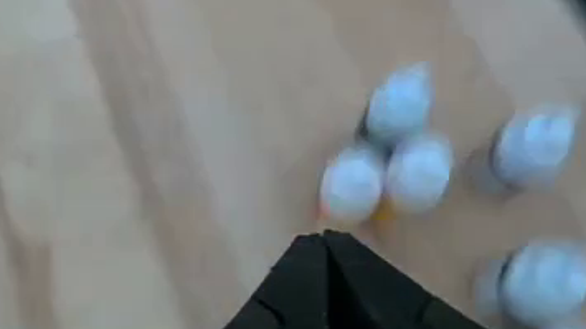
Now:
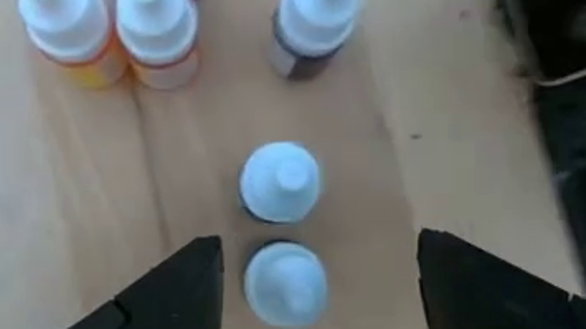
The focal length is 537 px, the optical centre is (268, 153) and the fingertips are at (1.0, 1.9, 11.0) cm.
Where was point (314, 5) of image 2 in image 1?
[542, 149]
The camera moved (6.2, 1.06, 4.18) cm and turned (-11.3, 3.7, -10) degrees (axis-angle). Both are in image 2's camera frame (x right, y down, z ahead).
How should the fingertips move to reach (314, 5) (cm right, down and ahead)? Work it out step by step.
Match in image 1: (542, 149)
Lens distortion: small
Without the rotation = (542, 149) rotated by (11.3, -3.7, 10) degrees = (508, 88)
Disparity in x = 508 - 314 = 194 px
Pixels from centre = 508 - 268 = 240 px
Depth = (focal length · move right - pixels from centre · move ahead) / disparity = (537 · 6.2 - 240 · 4.18) / 194 = (3329.4 - 1003.2) / 194 = 2326.2 / 194 = 12.0 cm
Right of the camera = (x - centre x) · depth / focal length = (314 - 268) · 12.0 / 537 = 1.0 cm
Down from the camera = (y - centre y) · depth / focal length = (5 - 153) · 12.0 / 537 = -3.3 cm
From the fingertips = (right, down, depth) - fingertips = (1.0, -3.3, 12.0) - (1.0, 1.9, 11.0) = (0.0, -5.2, 1.0) cm
Is that point where the fingertips would close? no
